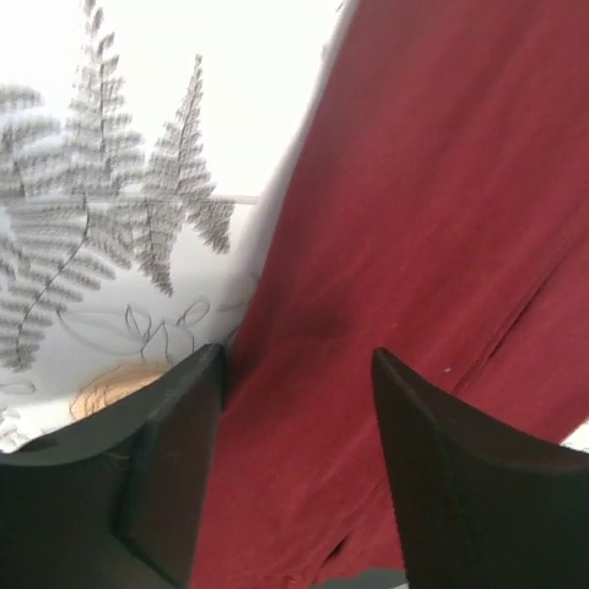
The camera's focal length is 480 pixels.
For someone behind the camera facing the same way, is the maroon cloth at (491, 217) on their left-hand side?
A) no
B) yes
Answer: A)
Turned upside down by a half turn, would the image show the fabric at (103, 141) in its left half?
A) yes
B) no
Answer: B)
